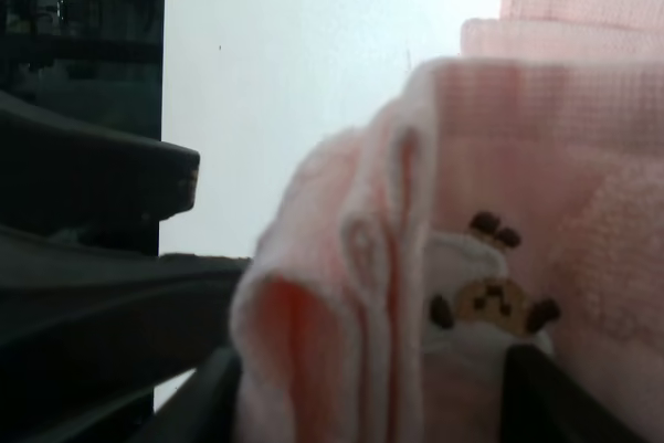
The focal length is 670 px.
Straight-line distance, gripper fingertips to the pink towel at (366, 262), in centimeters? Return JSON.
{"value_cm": 2.8}
